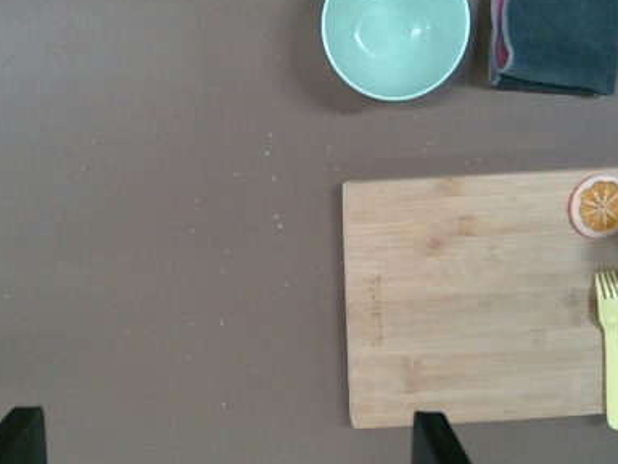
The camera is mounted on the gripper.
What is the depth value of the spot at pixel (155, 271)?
Approx. 58.2cm.
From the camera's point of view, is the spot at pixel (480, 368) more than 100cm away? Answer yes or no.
No.
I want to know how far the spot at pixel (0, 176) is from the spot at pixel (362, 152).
Approx. 33.3cm.
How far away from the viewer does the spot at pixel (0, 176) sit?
Approx. 55.4cm.
